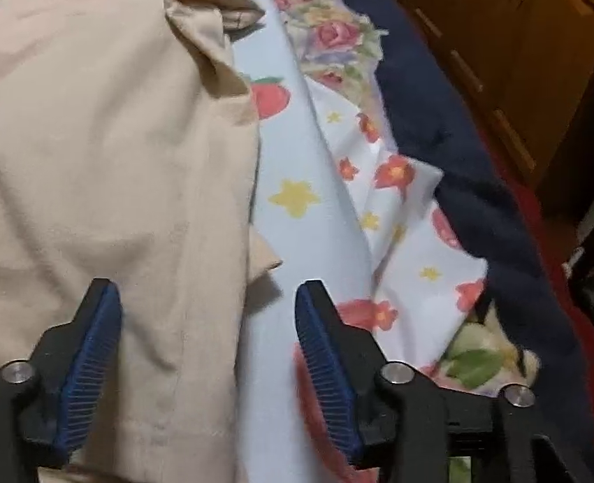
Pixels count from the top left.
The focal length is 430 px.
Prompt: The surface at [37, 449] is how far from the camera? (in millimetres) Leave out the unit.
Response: 59

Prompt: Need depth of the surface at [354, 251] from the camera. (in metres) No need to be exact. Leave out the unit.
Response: 0.17

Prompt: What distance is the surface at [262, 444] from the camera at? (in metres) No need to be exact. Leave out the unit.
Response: 0.12

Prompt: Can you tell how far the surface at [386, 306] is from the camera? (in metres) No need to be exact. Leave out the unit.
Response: 0.40

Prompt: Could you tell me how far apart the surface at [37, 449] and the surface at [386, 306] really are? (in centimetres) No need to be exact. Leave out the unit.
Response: 36

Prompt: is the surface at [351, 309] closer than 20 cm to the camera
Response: yes

